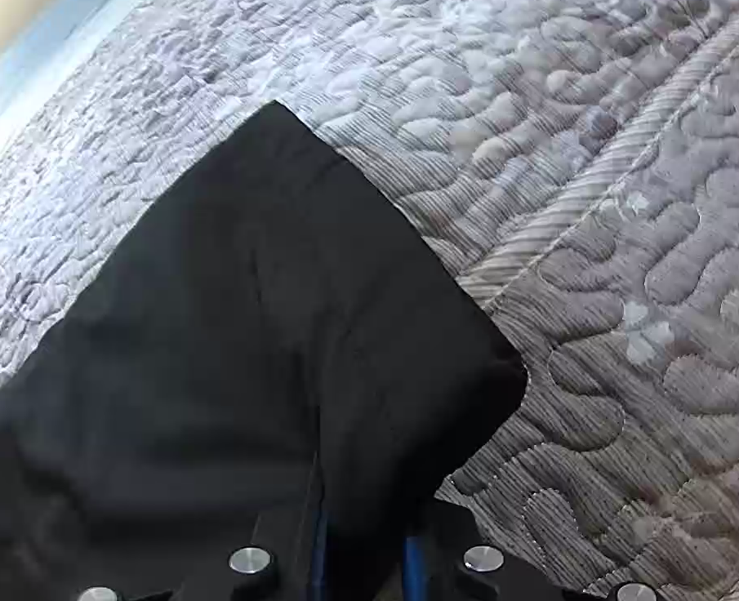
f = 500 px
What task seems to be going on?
The gripper seems to be handling a piece of black cloth, perhaps to fold or move it.
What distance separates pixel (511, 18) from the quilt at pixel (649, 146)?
My estimate is 11.0cm.
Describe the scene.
A gripper at the bottom of the view holds a piece of black fabric. Beneath it is a quilted, greyish cover with wavy stitching, pale flower shapes and a corded seam. A pale blue and beige area shows in the top left corner.
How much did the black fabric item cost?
Can't tell from the photo.
